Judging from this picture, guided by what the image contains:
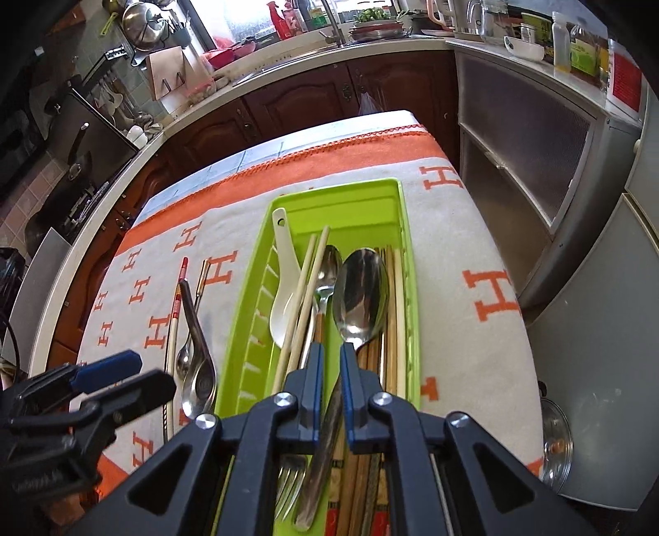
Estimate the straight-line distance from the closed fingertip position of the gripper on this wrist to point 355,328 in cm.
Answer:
3.6

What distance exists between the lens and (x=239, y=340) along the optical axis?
16.0cm

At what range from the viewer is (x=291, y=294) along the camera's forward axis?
0.659 feet

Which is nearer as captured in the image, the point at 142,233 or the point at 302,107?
the point at 142,233

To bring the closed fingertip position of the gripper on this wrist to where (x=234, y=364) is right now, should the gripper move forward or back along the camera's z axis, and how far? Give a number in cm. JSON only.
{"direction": "forward", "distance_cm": 2.1}

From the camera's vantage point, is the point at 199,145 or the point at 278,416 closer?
the point at 278,416

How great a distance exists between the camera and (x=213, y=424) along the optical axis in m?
0.064

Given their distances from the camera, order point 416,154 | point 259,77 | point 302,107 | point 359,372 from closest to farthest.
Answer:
point 359,372, point 416,154, point 259,77, point 302,107

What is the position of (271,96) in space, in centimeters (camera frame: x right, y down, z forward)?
(-20.0, -63.0, 66.0)

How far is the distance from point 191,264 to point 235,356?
0.632ft

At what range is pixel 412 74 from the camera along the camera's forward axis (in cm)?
59.2

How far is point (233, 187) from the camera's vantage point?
0.358 m

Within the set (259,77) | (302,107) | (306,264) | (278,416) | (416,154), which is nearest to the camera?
(278,416)

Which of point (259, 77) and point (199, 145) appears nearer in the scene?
point (259, 77)

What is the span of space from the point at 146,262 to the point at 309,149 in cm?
32.9

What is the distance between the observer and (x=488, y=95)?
1.463ft

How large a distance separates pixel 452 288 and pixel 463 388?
76 mm

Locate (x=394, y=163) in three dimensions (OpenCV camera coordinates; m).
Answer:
(0.079, -0.149, 0.279)

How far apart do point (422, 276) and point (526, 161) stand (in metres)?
0.542

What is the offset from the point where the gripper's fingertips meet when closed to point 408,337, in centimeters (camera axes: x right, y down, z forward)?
(4.6, -0.4, 1.5)

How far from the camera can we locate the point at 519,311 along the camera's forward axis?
0.153 meters

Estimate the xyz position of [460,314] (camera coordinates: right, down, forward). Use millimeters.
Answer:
(94, 22, 165)

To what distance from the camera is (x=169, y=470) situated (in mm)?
44

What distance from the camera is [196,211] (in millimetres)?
361

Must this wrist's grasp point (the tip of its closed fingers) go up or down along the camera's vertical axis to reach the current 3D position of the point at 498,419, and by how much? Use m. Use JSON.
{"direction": "down", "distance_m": 0.051}

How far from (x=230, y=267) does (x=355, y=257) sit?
15.5 centimetres

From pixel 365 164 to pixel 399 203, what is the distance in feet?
0.456
